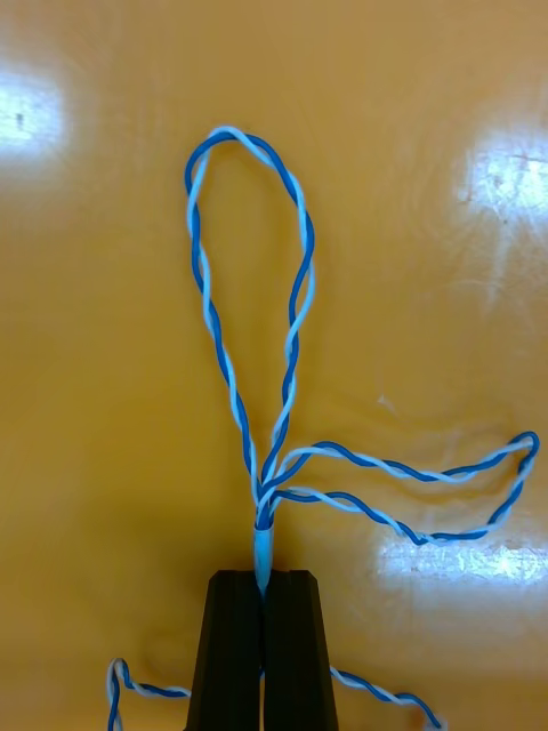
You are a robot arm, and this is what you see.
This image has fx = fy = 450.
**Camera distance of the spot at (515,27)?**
The camera is 7.2 centimetres from the spot at (515,27).

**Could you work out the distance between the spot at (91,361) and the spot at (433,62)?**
Somewhere around 7.9 centimetres.

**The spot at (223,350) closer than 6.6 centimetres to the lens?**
no

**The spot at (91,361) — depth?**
About 8.7 centimetres.

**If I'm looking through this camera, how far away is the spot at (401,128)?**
Its depth is about 7.6 centimetres.

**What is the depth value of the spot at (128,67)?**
Close to 7.2 centimetres.

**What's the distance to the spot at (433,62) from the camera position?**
I'd say 7.3 centimetres.

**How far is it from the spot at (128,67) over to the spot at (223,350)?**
Close to 5.0 centimetres.

